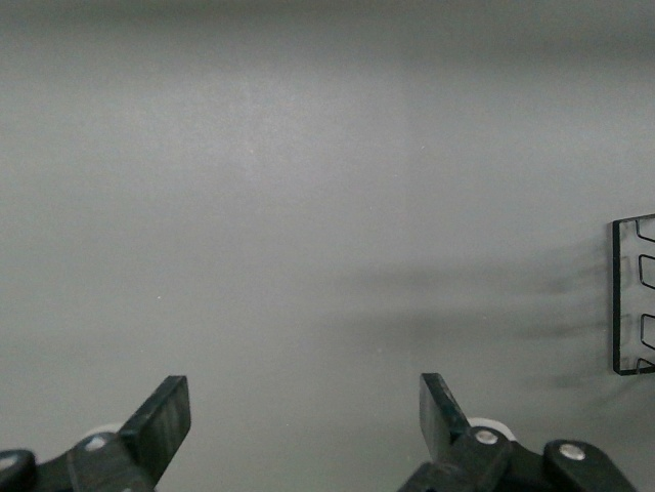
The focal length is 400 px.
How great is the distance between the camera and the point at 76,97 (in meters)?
0.523

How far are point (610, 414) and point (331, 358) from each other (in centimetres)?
42.9

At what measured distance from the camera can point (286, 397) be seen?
59.4 cm

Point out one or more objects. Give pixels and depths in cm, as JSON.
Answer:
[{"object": "rack", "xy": [634, 297], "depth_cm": 55.5}]

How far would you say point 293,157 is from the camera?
1.746 ft

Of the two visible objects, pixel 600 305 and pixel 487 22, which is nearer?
pixel 487 22

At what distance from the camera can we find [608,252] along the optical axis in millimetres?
548

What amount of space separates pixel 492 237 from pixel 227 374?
43.0 cm

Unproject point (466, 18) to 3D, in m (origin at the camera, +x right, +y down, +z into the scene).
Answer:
(0.172, -0.293, 0.499)

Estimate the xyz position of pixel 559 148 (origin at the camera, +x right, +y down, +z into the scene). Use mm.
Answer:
(305, -136, 524)

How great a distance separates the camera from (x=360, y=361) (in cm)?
58.2

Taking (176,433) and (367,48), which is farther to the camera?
(367,48)

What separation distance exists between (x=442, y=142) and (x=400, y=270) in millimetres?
180

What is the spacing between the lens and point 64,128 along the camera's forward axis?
53.0 centimetres

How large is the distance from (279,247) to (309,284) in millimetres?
67

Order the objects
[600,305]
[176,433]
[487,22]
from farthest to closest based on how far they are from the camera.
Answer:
1. [600,305]
2. [487,22]
3. [176,433]

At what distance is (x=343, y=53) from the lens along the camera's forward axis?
1.669 feet

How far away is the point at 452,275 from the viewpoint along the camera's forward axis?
55.7 cm
